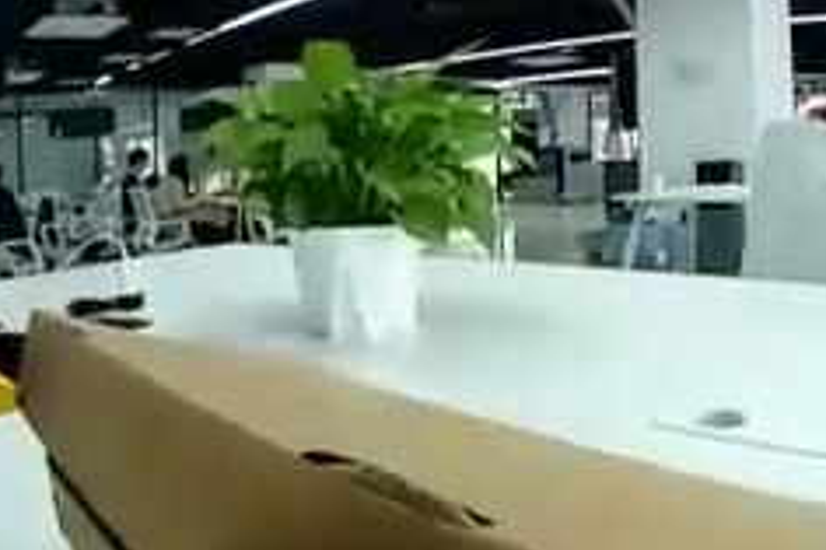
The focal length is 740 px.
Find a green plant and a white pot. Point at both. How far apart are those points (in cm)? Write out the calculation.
Green plant: pixel (334, 145), depth ≈ 74.2 cm
White pot: pixel (358, 267), depth ≈ 79.2 cm
Gap across the image ≈ 12.9 cm
Depth gap = 79.2 − 74.2 = 5.0 cm
Straight-line distance = √(gap across the image² + depth gap²) = √(12.9² + 5.0²) = 13.8 cm
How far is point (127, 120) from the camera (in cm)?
561.4
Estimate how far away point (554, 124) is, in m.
5.85
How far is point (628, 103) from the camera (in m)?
5.90
